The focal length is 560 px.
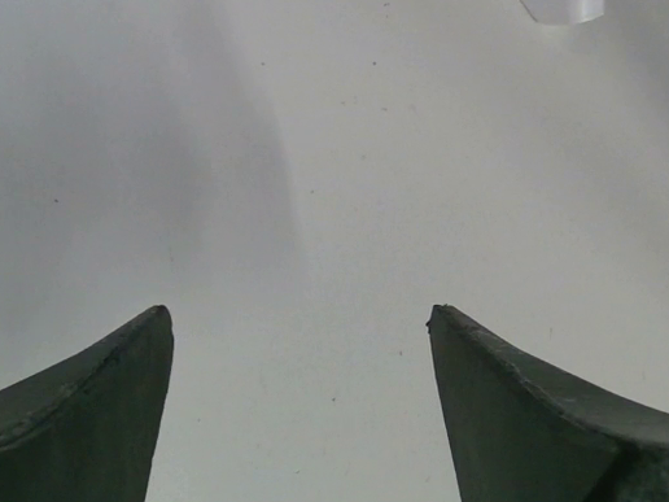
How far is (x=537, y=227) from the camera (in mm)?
298

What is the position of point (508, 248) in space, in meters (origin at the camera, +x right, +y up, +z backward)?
(0.088, 0.001, -0.287)

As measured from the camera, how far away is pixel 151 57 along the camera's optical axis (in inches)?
9.90

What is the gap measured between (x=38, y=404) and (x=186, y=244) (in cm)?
15.0

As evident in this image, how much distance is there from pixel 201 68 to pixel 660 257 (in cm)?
27.1

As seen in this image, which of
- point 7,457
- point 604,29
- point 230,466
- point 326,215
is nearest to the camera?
point 7,457

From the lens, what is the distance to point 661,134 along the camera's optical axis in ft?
1.18

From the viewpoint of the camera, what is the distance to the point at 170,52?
0.26 m

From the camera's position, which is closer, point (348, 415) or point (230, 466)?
point (230, 466)

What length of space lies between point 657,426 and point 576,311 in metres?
0.23

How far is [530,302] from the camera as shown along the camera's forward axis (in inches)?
11.04

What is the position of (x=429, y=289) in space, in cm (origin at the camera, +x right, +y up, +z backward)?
(4.4, -1.8, -26.2)

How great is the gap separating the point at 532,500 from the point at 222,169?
0.634ft

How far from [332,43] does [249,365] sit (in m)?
0.17

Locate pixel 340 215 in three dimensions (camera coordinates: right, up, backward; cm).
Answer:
(0.2, 1.6, -25.9)

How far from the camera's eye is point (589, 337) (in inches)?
11.26

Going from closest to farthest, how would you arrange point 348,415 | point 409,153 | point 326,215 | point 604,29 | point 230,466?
point 230,466, point 348,415, point 326,215, point 409,153, point 604,29

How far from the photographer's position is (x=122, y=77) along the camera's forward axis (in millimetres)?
243

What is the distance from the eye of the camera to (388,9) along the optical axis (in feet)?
1.03

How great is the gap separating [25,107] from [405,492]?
22.2 cm

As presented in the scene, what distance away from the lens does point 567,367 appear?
27.5 centimetres

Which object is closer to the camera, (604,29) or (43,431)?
(43,431)
